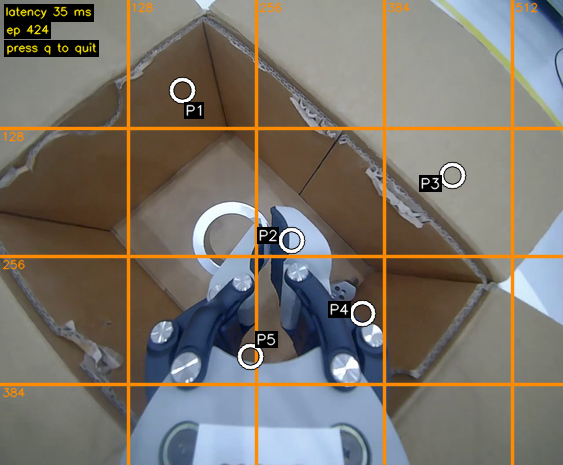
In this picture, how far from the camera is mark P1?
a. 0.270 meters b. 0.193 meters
b.
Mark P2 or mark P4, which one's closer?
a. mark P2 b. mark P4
a.
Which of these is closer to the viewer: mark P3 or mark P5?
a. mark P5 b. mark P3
b.
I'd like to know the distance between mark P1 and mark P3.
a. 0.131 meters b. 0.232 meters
b.
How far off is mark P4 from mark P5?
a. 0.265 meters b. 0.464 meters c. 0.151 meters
c.
